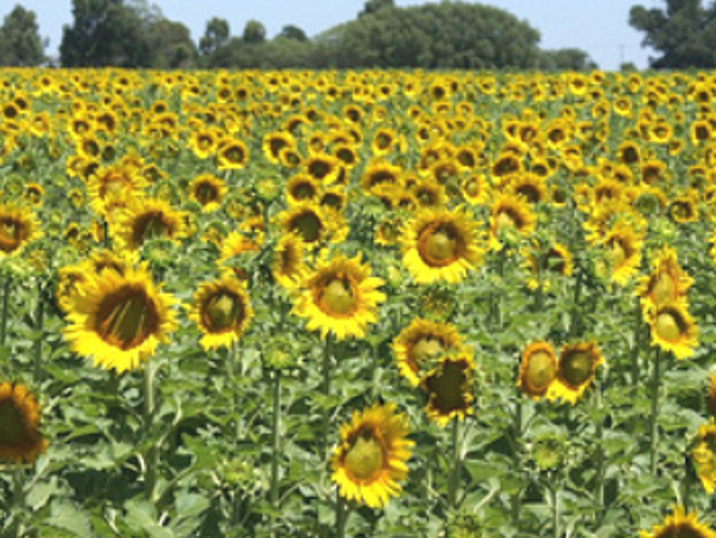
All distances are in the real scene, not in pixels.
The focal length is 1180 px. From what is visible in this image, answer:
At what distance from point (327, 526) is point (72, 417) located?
169 cm

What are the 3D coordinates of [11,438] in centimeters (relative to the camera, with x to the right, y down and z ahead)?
(-122, 59, 409)

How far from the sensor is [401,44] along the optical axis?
65707mm

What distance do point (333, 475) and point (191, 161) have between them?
12298mm

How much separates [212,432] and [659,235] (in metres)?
3.10

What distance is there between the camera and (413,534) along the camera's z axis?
4.78 metres

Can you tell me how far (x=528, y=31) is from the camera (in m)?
75.8

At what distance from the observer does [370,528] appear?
5534mm

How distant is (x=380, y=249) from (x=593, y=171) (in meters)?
3.61

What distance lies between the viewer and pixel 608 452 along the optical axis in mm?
5882

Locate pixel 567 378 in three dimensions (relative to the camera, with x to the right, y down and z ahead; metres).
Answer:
(0.98, 0.51, 5.56)

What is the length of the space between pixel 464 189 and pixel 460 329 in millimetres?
4536

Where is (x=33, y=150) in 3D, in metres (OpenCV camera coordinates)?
(-4.42, -1.61, 16.06)

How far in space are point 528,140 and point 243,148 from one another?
12.4 ft

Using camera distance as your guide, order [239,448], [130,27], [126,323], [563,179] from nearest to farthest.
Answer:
[126,323] → [239,448] → [563,179] → [130,27]

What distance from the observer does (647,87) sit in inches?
927

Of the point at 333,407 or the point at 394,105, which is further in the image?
the point at 394,105

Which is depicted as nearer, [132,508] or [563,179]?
[132,508]

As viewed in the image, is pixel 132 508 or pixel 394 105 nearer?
pixel 132 508

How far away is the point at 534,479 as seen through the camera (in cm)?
567

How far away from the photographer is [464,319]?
322 inches

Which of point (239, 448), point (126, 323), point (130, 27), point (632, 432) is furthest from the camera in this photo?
point (130, 27)

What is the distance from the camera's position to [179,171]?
14.6m
